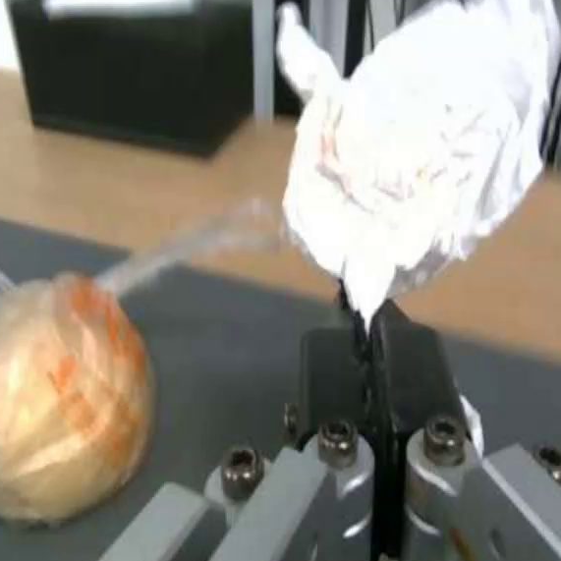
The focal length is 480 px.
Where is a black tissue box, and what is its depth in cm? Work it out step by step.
Position in the image: (158, 79)
Endpoints: (21, 63), (251, 78)
Apparent span = sqrt((251 - 21)^2 + (78 - 63)^2) = 230 px
Actual span: about 22.9 cm
Depth = focal length * actual span / apparent span = 480 * 22.9 / 230 = 47.8 cm
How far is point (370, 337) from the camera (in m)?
0.123
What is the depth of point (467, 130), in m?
0.127
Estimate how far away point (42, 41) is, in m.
0.464
